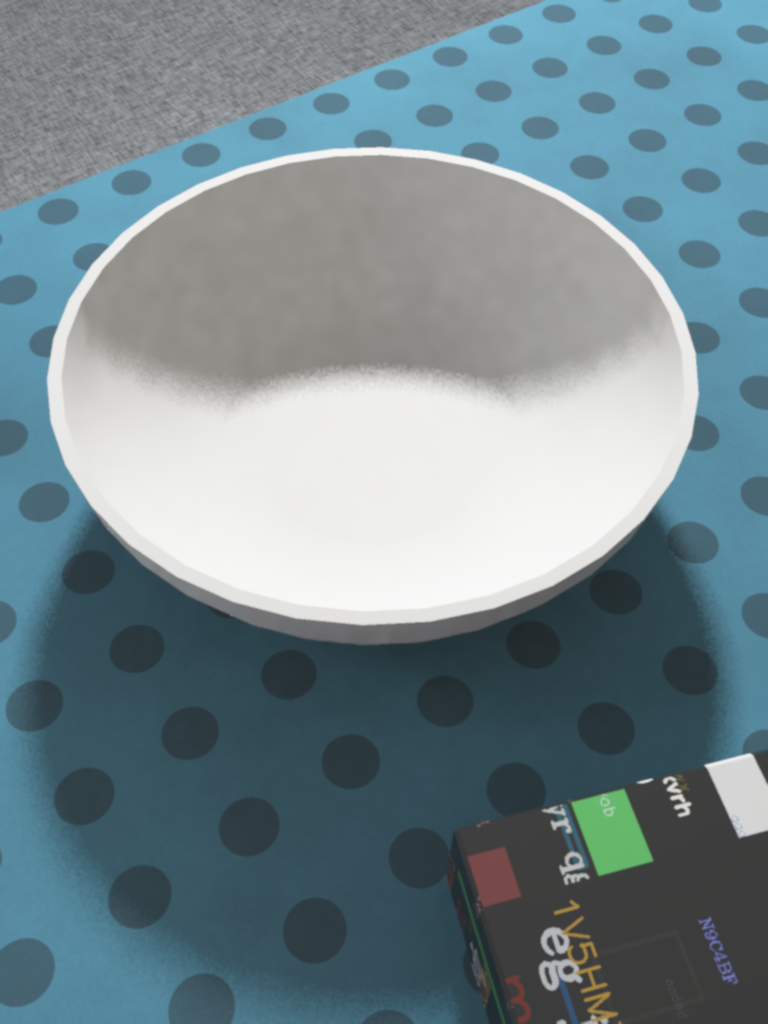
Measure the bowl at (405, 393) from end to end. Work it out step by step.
Physical size ≈ 14.1 cm
Edge pixels: (50, 412), (696, 378)
Size in the image = √((696 − 50)² + (412 − 378)²) = 647 px
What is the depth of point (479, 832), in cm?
19.7
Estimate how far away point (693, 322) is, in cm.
31.2
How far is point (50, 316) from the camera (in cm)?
31.2
